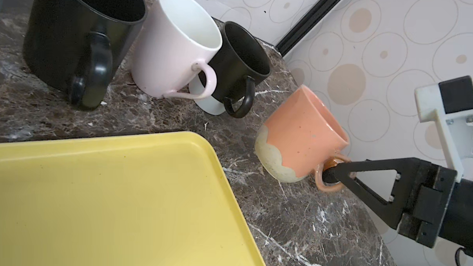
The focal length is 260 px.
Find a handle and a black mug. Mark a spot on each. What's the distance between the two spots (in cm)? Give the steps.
Handle: at (92, 77), depth ≈ 20.8 cm
Black mug: at (87, 17), depth ≈ 20.6 cm
Gap across the image ≈ 4.4 cm
Depth gap = 20.8 - 20.6 = 0.2 cm
Straight-line distance = sqrt(gap across the image^2 + depth gap^2) = sqrt(4.4^2 + 0.2^2) = 4.4 cm
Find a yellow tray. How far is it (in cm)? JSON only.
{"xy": [6, 224], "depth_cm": 17.9}
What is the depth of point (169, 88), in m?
0.322
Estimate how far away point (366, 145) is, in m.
0.697
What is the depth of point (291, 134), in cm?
30.9
